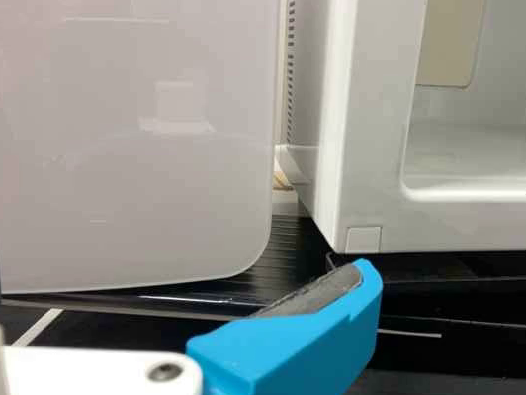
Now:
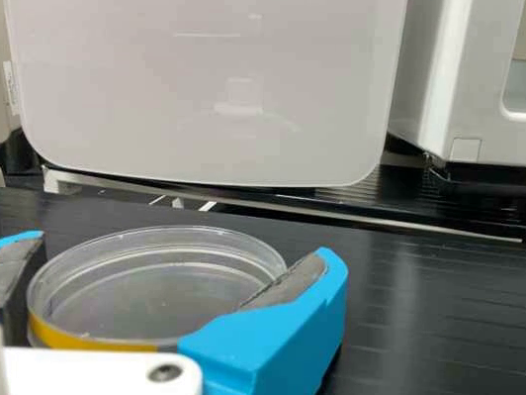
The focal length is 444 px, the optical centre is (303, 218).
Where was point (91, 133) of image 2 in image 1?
out of view
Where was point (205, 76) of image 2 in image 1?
[19, 166]
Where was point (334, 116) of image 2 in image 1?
[201, 203]
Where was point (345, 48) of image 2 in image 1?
[202, 121]
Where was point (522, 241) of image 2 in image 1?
[442, 335]
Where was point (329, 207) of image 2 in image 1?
[211, 309]
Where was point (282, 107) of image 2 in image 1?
[131, 197]
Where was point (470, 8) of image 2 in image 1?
[347, 72]
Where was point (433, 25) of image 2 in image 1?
[315, 83]
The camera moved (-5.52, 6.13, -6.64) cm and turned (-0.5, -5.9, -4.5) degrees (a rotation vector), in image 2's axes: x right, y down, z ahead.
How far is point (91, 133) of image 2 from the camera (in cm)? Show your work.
In image 1: out of view, so can't triangulate
Depth by eye ≈ 34.6 cm
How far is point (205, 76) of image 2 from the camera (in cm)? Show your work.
In image 1: (19, 166)
Lens distortion: small
With the camera's turn undone = (19, 166) rotated by (0.5, 5.9, 4.5) degrees = (84, 146)
Shift in x = 84 - 205 = -121 px
Pixels from centre = 84 - 303 = -219 px
Depth = (focal length · move right - pixels from centre · move ahead) / shift = (444 · (-5.52) - (-219) · (-6.64)) / (-121) = (-2450.88 - 1454.16) / (-121) = -3905.04 / (-121) = 32.3 cm
